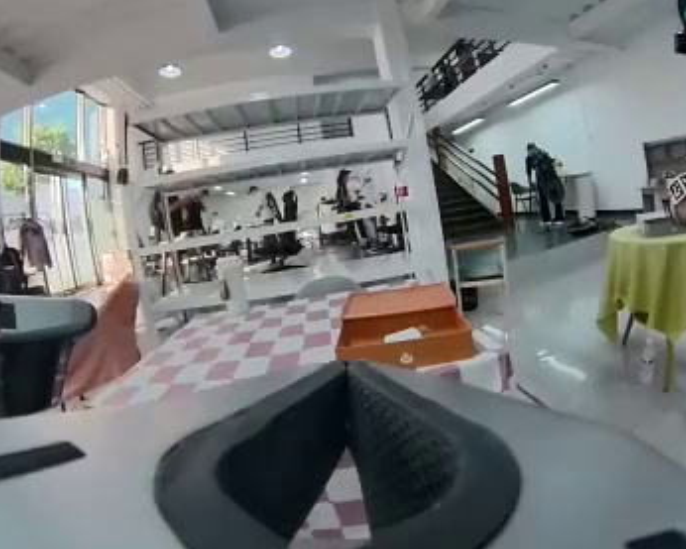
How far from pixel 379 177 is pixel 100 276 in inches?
260.01

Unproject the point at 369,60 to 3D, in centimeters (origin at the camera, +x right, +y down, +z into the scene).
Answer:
(60.8, -485.9, 569.8)

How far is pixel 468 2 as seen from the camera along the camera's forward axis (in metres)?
2.018

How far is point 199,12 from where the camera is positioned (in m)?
1.587

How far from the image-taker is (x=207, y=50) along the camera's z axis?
1.950 meters

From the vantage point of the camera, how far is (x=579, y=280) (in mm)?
2579

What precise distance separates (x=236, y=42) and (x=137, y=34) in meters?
0.915

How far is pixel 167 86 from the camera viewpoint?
608.1 cm

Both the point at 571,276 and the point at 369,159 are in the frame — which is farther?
the point at 571,276

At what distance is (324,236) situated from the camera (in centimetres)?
745.5

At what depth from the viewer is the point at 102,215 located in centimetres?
592.5

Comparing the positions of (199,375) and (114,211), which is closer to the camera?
(199,375)

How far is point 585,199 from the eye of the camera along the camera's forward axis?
3.719 m

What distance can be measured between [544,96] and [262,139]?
6678mm

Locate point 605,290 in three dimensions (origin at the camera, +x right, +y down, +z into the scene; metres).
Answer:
(1.331, 0.139, 1.246)

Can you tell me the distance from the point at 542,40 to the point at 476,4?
95.0 cm

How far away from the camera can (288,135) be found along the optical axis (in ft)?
24.501

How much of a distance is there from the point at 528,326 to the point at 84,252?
766.2 cm

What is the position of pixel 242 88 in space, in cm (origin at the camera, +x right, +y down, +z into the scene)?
(-262.3, -465.7, 645.0)

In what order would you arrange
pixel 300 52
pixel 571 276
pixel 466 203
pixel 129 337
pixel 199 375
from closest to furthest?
pixel 199 375
pixel 129 337
pixel 571 276
pixel 466 203
pixel 300 52

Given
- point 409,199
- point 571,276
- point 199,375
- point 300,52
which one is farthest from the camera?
point 300,52

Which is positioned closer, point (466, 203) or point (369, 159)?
point (369, 159)

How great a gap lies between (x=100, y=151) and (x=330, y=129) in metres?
6.074
